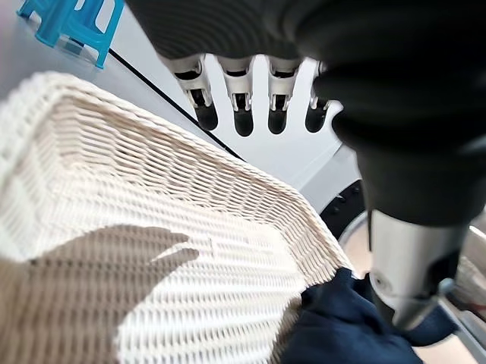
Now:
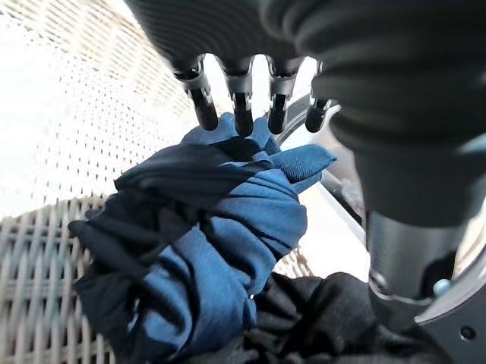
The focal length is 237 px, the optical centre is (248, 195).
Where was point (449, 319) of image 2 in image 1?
out of view
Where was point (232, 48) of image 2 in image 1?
on the gripper
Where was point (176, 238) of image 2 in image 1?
out of view
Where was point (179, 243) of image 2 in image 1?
out of view
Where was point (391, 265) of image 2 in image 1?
on the gripper
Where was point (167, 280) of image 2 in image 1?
out of view
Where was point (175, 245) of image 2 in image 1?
out of view
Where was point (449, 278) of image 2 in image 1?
on the gripper
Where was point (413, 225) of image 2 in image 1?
on the gripper
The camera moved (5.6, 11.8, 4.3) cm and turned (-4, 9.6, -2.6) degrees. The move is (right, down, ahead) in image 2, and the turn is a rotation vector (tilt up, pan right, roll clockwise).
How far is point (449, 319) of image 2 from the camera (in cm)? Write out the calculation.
Same point in image 1: out of view, so can't triangulate
Depth by eye ~ 22.2 cm
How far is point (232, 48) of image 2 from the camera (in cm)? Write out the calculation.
Same point in image 1: it moves with the camera, so can't triangulate
Depth by eye ~ 7.5 cm
